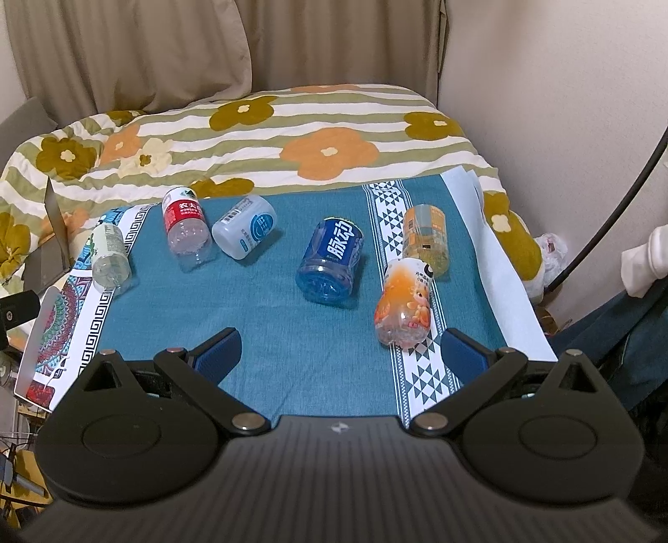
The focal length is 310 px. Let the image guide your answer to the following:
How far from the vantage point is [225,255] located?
42.1cm

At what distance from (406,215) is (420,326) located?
0.165 m

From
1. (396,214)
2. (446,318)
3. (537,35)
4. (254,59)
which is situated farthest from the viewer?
(254,59)

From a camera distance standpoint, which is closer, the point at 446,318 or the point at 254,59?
the point at 446,318

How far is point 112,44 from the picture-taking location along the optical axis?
3.061 ft

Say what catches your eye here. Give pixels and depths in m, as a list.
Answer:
- blue cloth (259, 309): 0.366 m
- blue cup (332, 261): 0.335 m
- orange cup (403, 303): 0.301 m
- yellow cup (426, 236): 0.358 m

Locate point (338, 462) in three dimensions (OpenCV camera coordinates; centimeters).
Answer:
(0.0, 3.6, 4.5)

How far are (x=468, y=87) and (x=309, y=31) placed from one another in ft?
2.441

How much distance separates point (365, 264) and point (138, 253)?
14.04 inches

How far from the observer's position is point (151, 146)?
3.309 feet

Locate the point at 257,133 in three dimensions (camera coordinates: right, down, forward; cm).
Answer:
(-27.5, -42.1, 98.2)

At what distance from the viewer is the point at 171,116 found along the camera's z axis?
1098mm

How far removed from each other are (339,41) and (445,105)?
0.582m

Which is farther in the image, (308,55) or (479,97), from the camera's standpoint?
(308,55)

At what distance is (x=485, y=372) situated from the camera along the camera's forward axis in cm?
7.3

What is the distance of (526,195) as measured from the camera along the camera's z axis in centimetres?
86.8

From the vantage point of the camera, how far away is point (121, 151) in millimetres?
1008

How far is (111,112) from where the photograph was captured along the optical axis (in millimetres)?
1170
